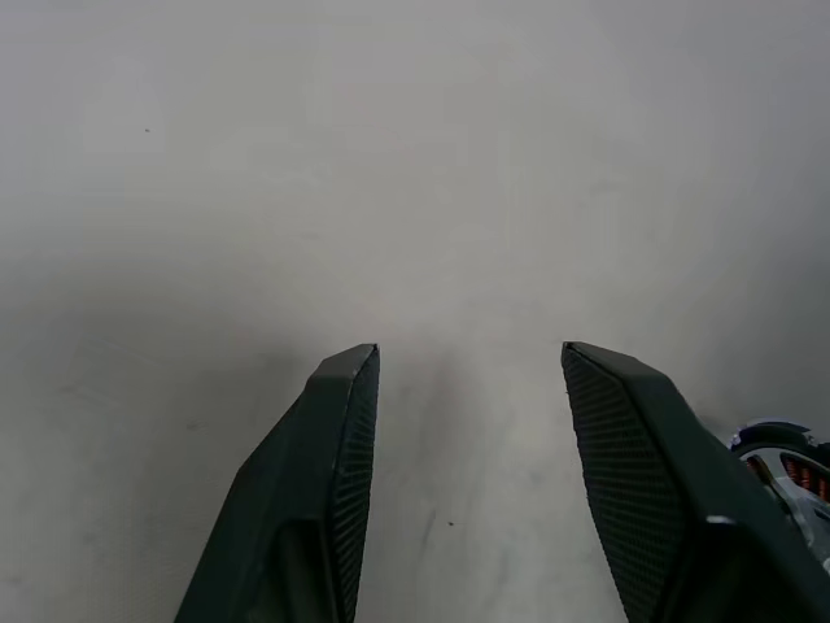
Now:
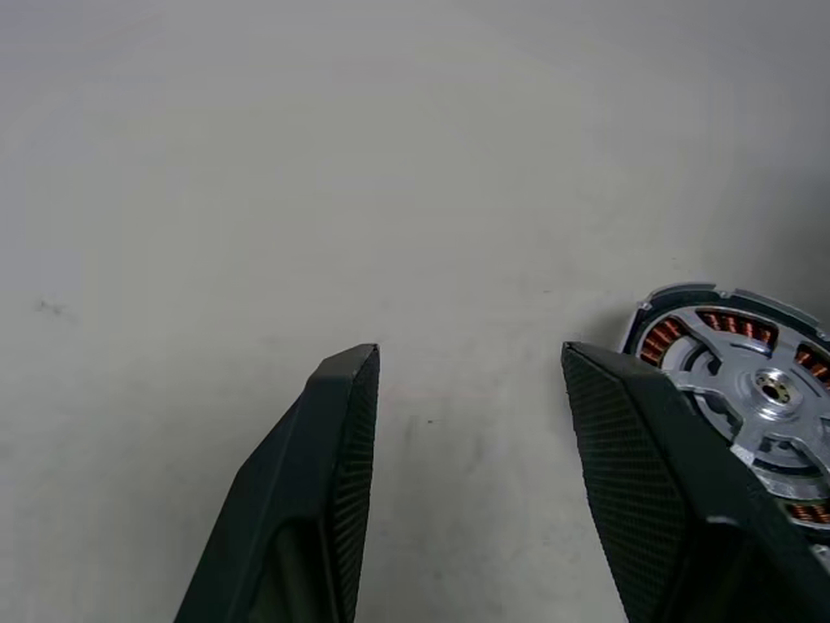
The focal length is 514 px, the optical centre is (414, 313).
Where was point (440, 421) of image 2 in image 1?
[448, 500]
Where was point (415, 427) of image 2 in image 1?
[419, 505]
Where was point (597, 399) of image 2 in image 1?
on the gripper
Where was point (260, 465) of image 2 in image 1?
on the gripper
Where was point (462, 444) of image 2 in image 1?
[469, 539]
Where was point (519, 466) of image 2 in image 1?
[528, 581]
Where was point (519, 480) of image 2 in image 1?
[526, 601]
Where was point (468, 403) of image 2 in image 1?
[483, 481]
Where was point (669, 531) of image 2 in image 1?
on the gripper
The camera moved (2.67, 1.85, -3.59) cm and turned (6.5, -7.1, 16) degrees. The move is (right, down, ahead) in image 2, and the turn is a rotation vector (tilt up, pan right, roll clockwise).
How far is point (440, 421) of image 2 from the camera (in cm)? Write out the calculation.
Match in image 1: (448, 500)
Lens distortion: small
Without the rotation = (448, 500) rotated by (-6.5, 7.1, -16) degrees = (578, 546)
Parallax in x = 578 - 440 = 138 px
Pixels from centre = 578 - 414 = 164 px
Depth = (focal length * move right - pixels from centre * move ahead) / parallax = (514 * 2.67 - 164 * (-3.59)) / 138 = (1372.38 - (-588.76)) / 138 = 1961.14 / 138 = 14.2 cm
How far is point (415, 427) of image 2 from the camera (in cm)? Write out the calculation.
Match in image 1: (419, 505)
Lens distortion: small
Without the rotation = (419, 505) rotated by (-6.5, 7.1, -16) degrees = (549, 559)
Parallax in x = 549 - 415 = 134 px
Pixels from centre = 549 - 414 = 135 px
Depth = (focal length * move right - pixels from centre * move ahead) / parallax = (514 * 2.67 - 135 * (-3.59)) / 134 = (1372.38 - (-484.65)) / 134 = 1857.03 / 134 = 13.9 cm
